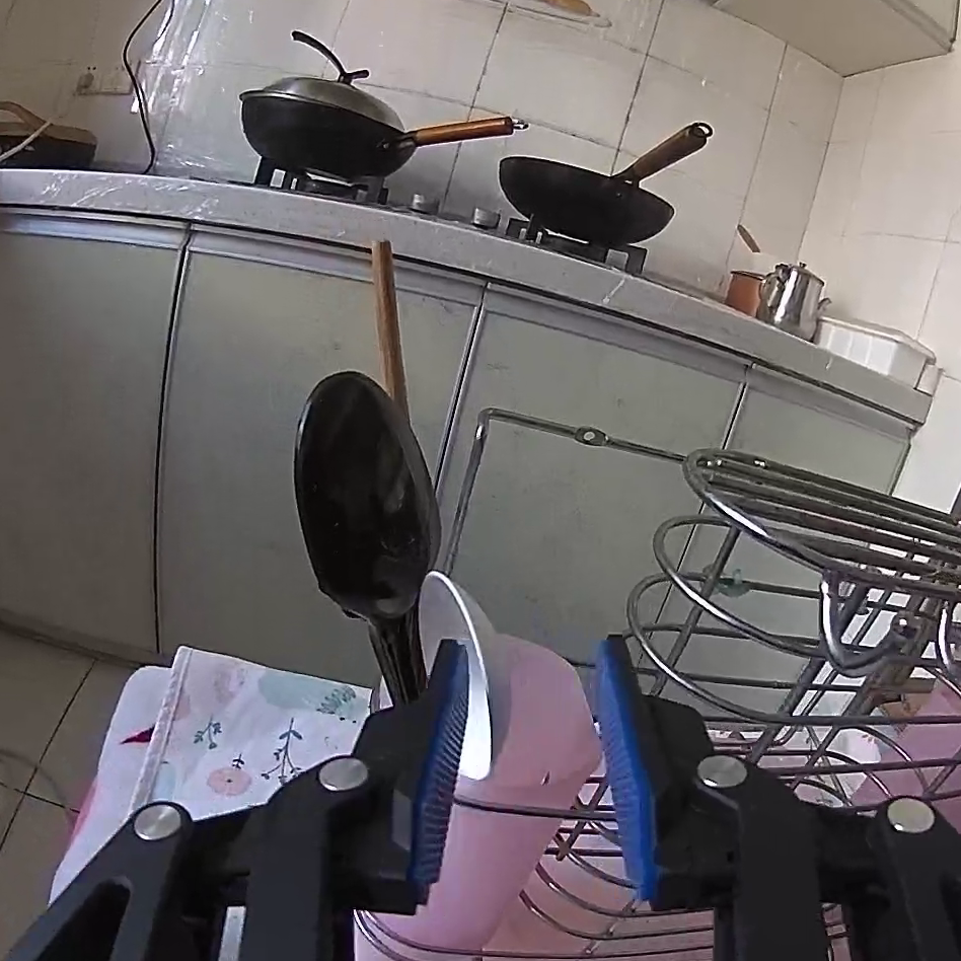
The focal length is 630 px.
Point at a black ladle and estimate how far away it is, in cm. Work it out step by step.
Location: (364, 492)
Endpoints: (307, 551), (439, 523)
Size in the image = sqrt((439 - 307)^2 + (551 - 523)^2) = 135 px
Physical size ≈ 2.9 cm
Distance from the camera = focal length * physical size / size in the image = 630 * 2.9 / 135 = 13.5 cm
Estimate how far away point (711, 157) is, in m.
1.246
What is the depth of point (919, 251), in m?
0.977
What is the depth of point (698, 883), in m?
0.064
